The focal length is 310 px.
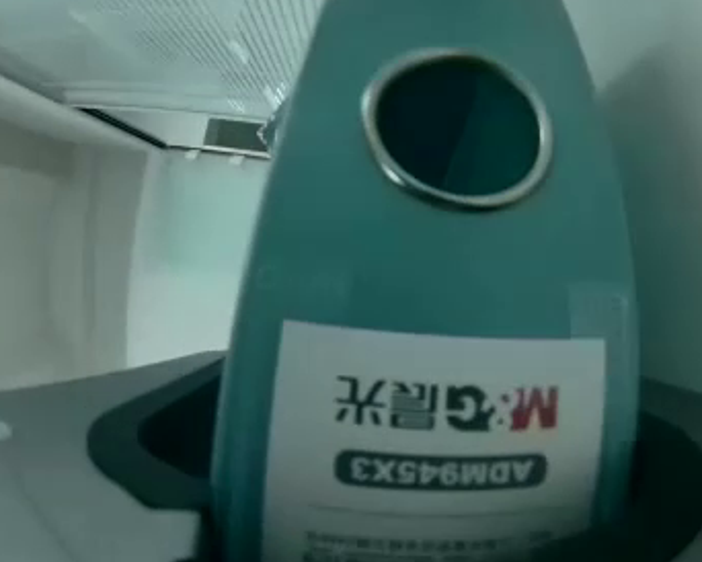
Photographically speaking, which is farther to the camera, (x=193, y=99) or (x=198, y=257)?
(x=198, y=257)

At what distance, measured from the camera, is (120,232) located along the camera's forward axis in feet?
7.013

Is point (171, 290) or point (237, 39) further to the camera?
point (171, 290)

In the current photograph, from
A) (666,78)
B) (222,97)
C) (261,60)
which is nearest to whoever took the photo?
(666,78)

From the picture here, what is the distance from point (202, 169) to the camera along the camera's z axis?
1934mm

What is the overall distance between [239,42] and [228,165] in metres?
1.502

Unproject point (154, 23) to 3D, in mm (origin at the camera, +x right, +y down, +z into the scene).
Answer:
(-461, -534, 483)

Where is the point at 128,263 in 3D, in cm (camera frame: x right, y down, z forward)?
(-170.7, -6.1, 217.4)

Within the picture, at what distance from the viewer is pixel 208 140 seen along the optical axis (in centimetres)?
205.9

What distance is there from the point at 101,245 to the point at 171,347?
39.09 inches

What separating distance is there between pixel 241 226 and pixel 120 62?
1342 millimetres

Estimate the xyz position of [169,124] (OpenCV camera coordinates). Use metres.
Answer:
(-1.260, -0.988, 1.780)

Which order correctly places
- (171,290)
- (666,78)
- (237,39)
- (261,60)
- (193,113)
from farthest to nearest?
(171,290) → (193,113) → (261,60) → (237,39) → (666,78)

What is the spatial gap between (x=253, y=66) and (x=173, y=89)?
415mm

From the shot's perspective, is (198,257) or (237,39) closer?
(237,39)

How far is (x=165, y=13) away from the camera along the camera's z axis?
0.448 metres

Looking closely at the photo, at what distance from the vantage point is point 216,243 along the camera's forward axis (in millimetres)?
2024

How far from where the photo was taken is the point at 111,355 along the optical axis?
7.631ft

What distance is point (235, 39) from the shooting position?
544mm

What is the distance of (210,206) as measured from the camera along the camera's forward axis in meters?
1.982

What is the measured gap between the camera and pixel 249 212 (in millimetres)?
1972

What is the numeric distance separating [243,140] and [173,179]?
0.601m

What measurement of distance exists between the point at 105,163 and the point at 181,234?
97.6 cm
